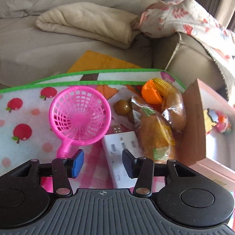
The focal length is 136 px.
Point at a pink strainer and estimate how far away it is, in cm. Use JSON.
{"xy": [80, 117], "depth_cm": 19.4}
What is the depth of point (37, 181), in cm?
6.6
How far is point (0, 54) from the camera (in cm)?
39.2
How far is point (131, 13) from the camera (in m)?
0.558
